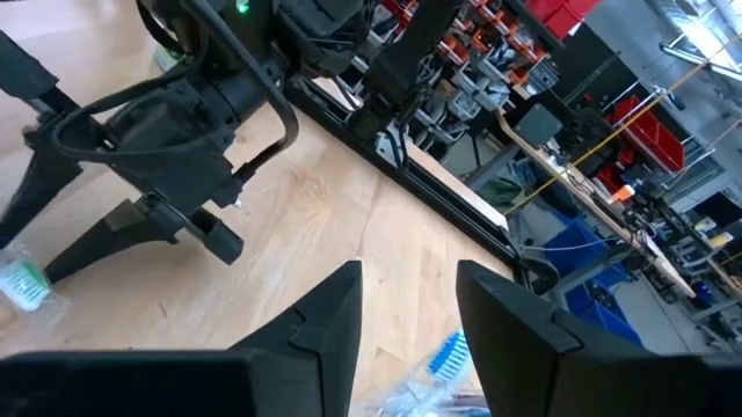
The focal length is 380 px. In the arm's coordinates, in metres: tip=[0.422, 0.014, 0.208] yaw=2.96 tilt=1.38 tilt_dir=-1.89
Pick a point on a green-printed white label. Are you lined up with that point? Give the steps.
Green-printed white label: pixel (24, 284)
Spot straight below the gripper: below the picture
Error right in the picture ≈ -0.125 m
Error up in the picture ≈ 0.076 m
Picture right, in the arm's axes = (cos(yaw), sin(yaw)) = (cos(2.96), sin(2.96)) = (-0.984, 0.181)
Picture up, in the arm's axes = (-sin(yaw), cos(yaw)) = (-0.181, -0.984)
Move = error right · picture right + error up · picture up = -0.125 · (-0.984, 0.181) + 0.076 · (-0.181, -0.984) = (0.109, -0.097) m
Goal = tip + move = (0.422, 0.014) + (0.109, -0.097) = (0.531, -0.083) m
Distance to move = √(0.109² + (-0.097)²) = 0.146 m
Lined up (within 0.02 m)? 0.146 ≥ 0.02, so no
